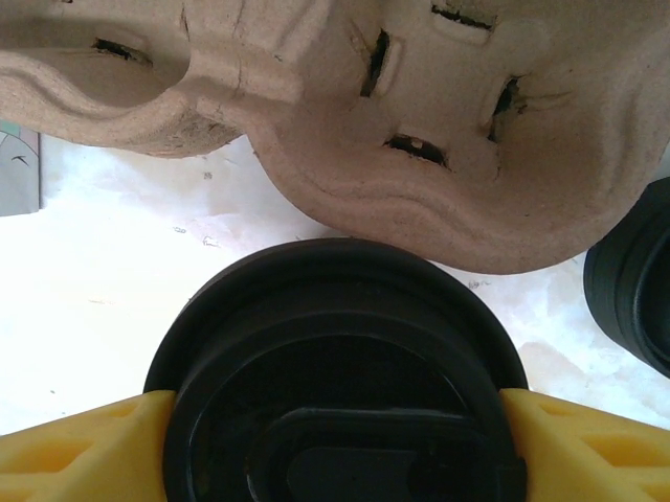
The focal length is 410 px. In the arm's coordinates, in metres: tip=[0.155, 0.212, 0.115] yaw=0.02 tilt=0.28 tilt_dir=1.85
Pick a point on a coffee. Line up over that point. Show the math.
Coffee: pixel (335, 345)
Where the gripper would land: (338, 410)
Error right in the image ~ 0.000 m
Error up in the image ~ 0.020 m
Image right, in the arm's axes = (cos(yaw), sin(yaw)) = (cos(0.02), sin(0.02)) = (1.000, 0.020)
Image up, in the arm's axes = (-sin(yaw), cos(yaw)) = (-0.020, 1.000)
Move = error right * image right + error up * image up = 0.000 * (1.000, 0.020) + 0.020 * (-0.020, 1.000) = (0.000, 0.020) m
Goal = tip + move = (0.155, 0.212) + (0.000, 0.020) = (0.155, 0.232) m
Length of the move = sqrt(0.000**2 + 0.020**2) = 0.02000 m
Lined up to begin with (within 0.02 m)? 0.02000 >= 0.02, so no
